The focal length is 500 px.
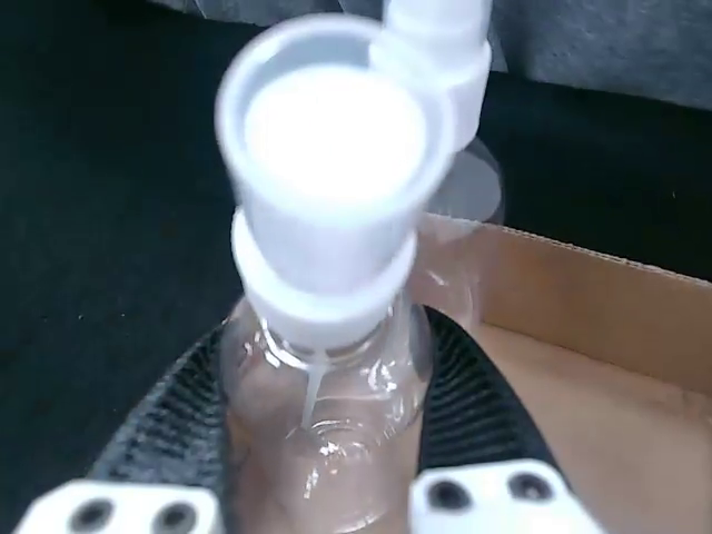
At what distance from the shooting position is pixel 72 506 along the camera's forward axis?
0.07 m

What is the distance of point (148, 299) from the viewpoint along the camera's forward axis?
0.23m

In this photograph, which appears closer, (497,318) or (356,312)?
(356,312)

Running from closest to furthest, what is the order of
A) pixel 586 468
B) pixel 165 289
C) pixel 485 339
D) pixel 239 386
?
pixel 239 386 < pixel 586 468 < pixel 485 339 < pixel 165 289

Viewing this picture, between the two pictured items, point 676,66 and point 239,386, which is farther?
point 676,66

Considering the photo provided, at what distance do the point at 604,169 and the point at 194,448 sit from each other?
0.829 feet

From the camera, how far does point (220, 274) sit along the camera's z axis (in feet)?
0.79

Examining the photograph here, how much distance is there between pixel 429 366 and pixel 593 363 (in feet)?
0.36

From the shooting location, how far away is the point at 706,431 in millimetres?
172

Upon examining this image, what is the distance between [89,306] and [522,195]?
0.21 m

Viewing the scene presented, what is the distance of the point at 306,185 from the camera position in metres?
0.07

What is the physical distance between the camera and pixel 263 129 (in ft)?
0.23

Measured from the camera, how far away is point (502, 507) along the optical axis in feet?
0.24

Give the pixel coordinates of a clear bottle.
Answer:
[324, 446]

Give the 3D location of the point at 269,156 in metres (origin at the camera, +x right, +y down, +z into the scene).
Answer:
(-0.011, -0.014, 0.067)

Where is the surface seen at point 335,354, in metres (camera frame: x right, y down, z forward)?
(-0.003, 0.019, 0.102)

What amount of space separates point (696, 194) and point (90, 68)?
1.300 feet

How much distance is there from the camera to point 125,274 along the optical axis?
0.804ft
